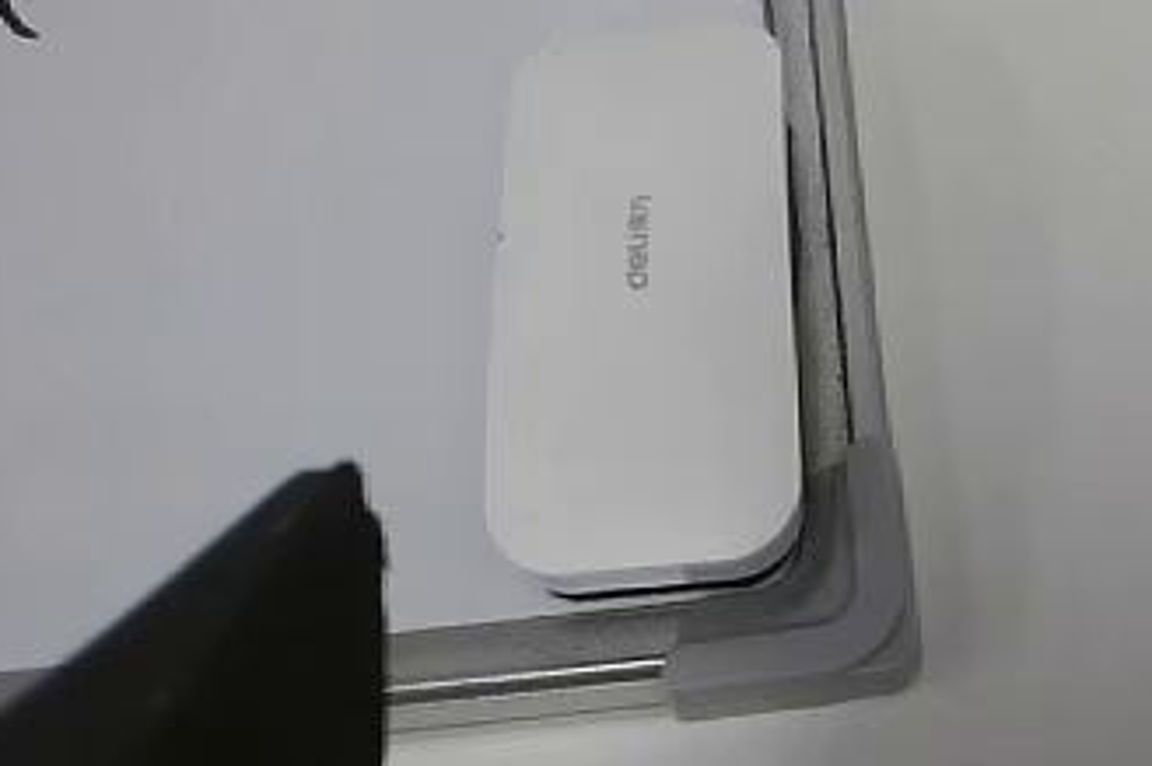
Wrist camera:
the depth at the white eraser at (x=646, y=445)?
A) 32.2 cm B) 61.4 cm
A) 32.2 cm

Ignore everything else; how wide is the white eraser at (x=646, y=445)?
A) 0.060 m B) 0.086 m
A) 0.060 m

